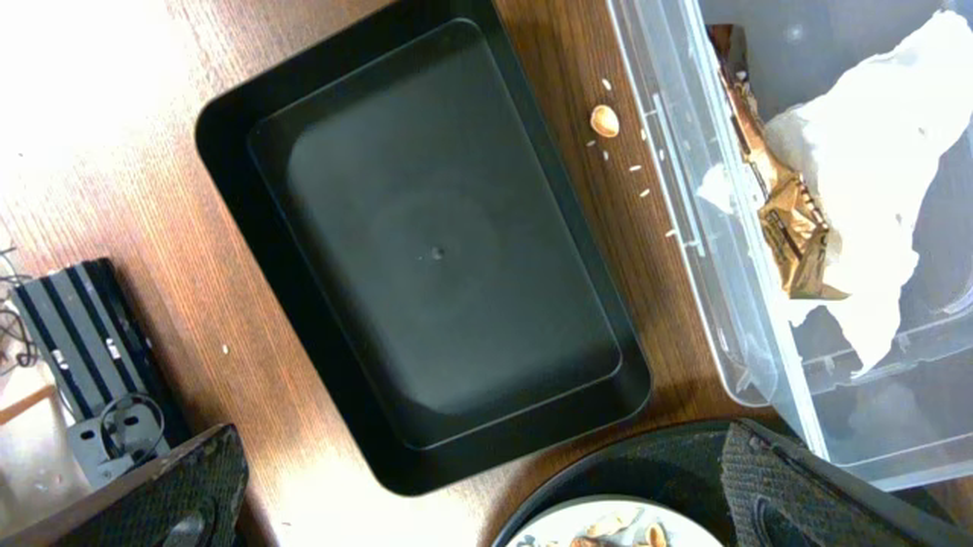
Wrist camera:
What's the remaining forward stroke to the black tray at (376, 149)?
The black tray at (376, 149): 245 millimetres.
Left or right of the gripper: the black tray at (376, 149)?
The answer is left.
